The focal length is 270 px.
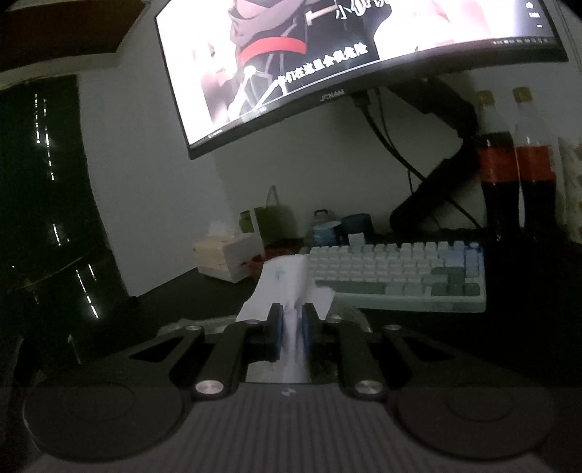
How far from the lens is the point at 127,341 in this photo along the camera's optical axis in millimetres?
350

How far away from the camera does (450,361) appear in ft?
0.20

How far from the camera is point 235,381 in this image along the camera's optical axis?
0.06 meters

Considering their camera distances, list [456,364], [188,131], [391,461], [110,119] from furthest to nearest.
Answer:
[110,119], [188,131], [456,364], [391,461]

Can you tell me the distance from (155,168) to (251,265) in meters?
0.82

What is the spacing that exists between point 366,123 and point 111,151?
1211 mm

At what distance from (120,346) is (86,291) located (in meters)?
0.98

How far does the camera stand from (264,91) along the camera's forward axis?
337 mm

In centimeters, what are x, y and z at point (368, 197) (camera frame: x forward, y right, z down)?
(57.5, 17.6, -9.7)

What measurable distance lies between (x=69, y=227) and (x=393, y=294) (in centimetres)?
134.2

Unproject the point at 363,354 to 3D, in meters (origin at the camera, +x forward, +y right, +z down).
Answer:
(0.069, 0.021, 0.031)

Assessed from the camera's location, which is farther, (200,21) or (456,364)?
(200,21)

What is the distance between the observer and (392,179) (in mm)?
527

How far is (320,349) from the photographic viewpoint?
0.09 m

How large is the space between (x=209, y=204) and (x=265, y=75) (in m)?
0.63

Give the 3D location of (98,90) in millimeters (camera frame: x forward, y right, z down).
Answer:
(998, -995, -795)

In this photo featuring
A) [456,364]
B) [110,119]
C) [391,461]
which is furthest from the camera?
[110,119]

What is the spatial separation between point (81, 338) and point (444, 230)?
0.73 metres

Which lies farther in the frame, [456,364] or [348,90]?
[348,90]

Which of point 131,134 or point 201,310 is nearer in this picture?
point 201,310

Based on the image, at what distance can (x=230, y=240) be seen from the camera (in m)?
0.51

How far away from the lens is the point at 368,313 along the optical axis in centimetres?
29.8

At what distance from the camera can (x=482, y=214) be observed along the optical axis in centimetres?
42.0
